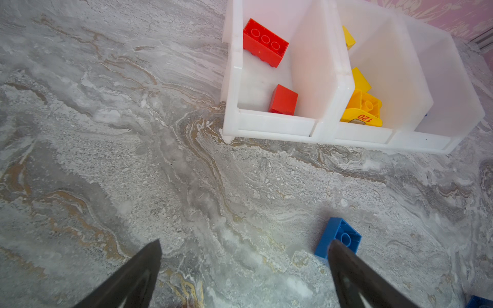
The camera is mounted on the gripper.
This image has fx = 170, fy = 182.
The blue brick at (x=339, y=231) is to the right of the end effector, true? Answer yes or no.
Yes
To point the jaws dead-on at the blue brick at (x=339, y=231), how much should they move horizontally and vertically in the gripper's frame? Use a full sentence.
The alignment correction needed for the blue brick at (x=339, y=231) in the end effector's frame is 11.5cm to the right and 8.4cm down.
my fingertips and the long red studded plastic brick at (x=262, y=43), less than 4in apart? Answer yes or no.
No
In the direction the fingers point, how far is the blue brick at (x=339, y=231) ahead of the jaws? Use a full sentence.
For the fingertips to be even with the blue brick at (x=339, y=231), the arm must advance 8.1cm.
